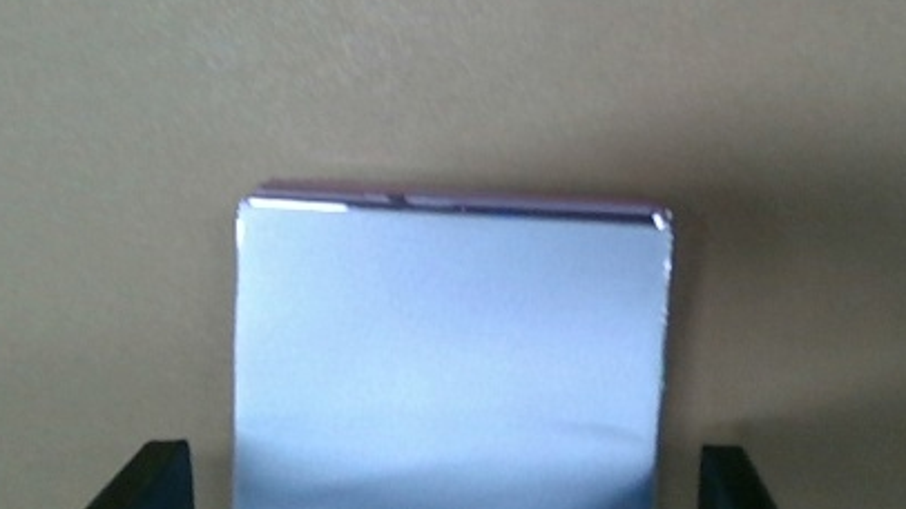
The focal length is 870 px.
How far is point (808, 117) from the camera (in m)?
0.153
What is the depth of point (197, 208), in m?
0.166
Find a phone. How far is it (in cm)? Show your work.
Pixel: (449, 356)
Edges: (234, 426), (657, 446)
Size in pixels = √((657 − 234)² + (446 − 426)²) = 423 px
Actual size ≈ 7.3 cm
Depth = focal length × actual size / size in pixels = 870 × 7.3 / 423 = 15.0 cm
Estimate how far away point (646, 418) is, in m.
0.145
